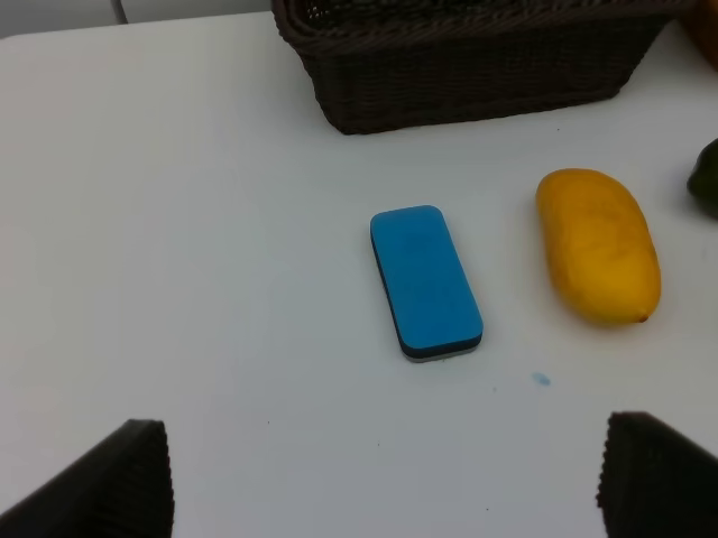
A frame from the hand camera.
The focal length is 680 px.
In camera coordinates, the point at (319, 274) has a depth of 44.3 centimetres.
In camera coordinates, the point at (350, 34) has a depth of 44.4 centimetres.
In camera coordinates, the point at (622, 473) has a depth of 10.7 centimetres.
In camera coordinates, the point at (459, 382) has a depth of 39.3 centimetres.
